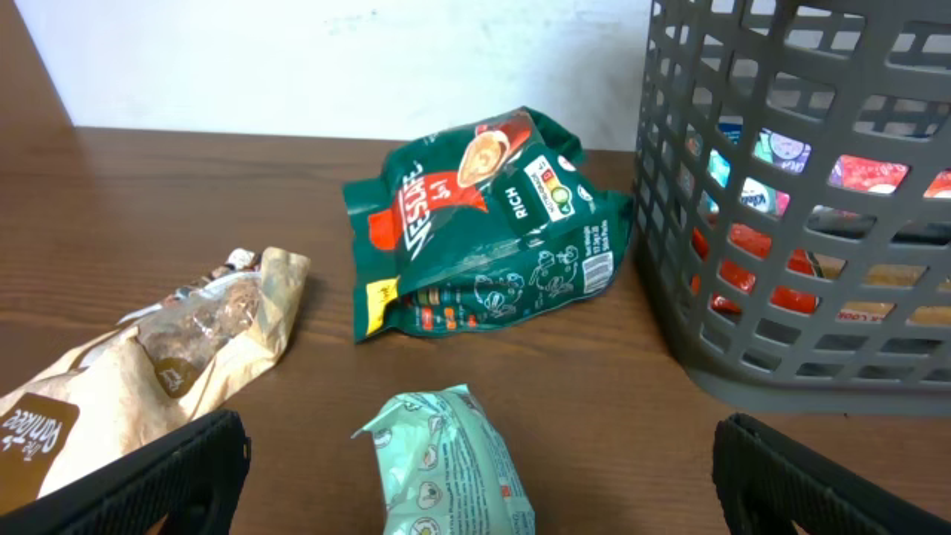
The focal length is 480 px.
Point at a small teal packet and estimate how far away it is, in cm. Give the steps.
Pixel: (453, 492)
Edge pixels: (383, 490), (506, 451)
Span in pixels = √((506 - 383)² + (490 - 451)²) = 129 px
Actual span ≈ 5.9 cm
Depth = focal length · actual span / span in pixels = 480 · 5.9 / 129 = 22.0 cm
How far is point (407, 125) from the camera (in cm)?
60.5
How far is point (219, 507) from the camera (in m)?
0.087
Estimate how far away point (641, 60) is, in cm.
54.1
